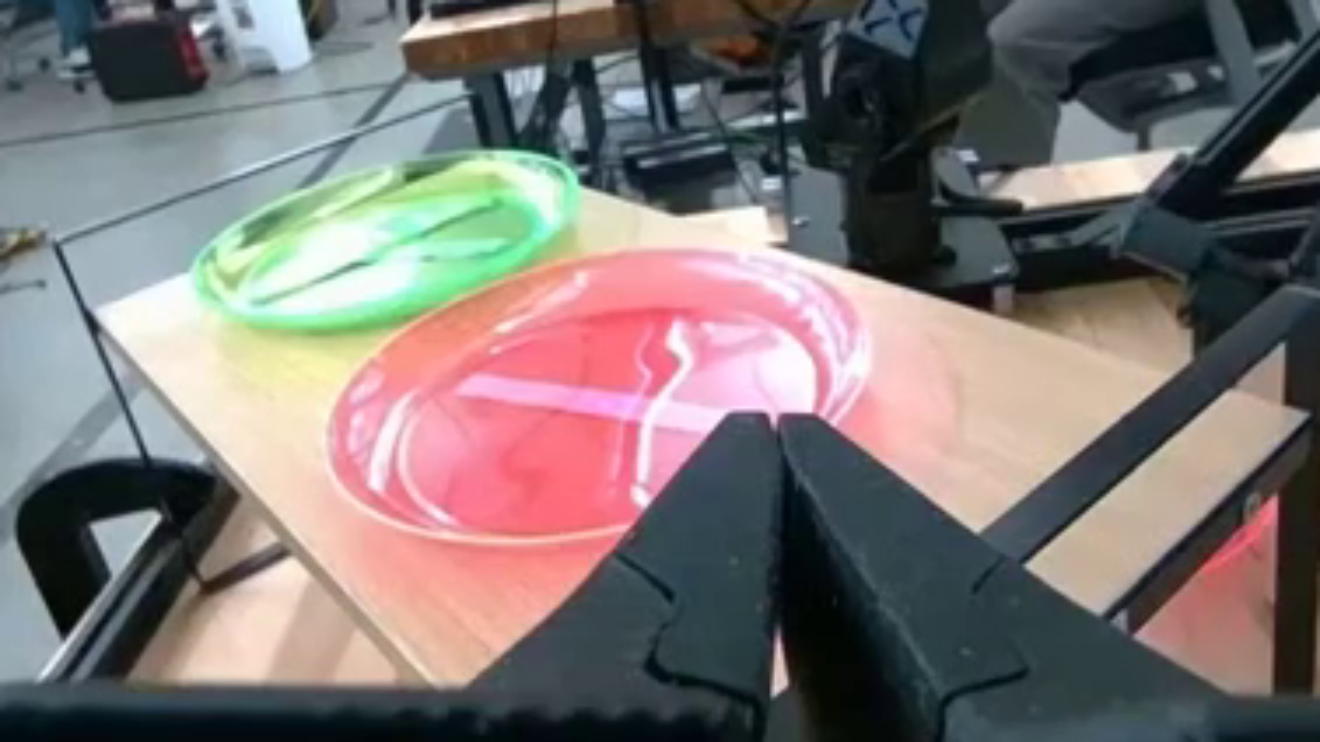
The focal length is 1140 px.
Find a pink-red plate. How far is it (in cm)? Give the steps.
Location: (519, 418)
Edge pixels: (354, 500), (829, 285)
Size in pixels = √((829 − 354)² + (500 − 285)²) = 521 px
Actual size ≈ 15.8 cm
Distance from the camera = focal length × actual size ÷ size in pixels = 1140 × 15.8 ÷ 521 = 34.6 cm
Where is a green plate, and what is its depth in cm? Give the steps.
Location: (379, 243)
Edge pixels: (196, 292), (577, 196)
Size in pixels = √((577 − 196)² + (292 − 196)²) = 393 px
Actual size ≈ 15.4 cm
Distance from the camera = focal length × actual size ÷ size in pixels = 1140 × 15.4 ÷ 393 = 44.7 cm
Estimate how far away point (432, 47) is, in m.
1.611
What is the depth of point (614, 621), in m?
0.065
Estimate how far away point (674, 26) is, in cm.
160.4
